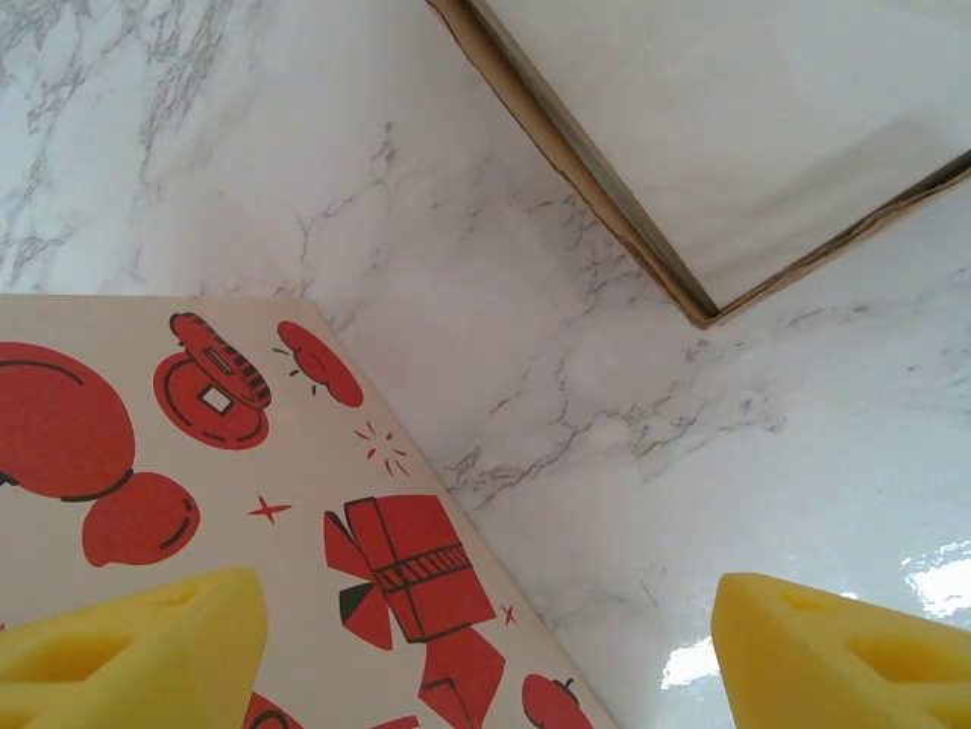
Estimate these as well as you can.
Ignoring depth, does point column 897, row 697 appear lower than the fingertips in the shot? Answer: yes
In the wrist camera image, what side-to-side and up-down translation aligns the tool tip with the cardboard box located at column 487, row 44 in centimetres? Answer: left 0.1, then up 8.5
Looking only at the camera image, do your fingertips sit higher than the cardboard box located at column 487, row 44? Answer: no
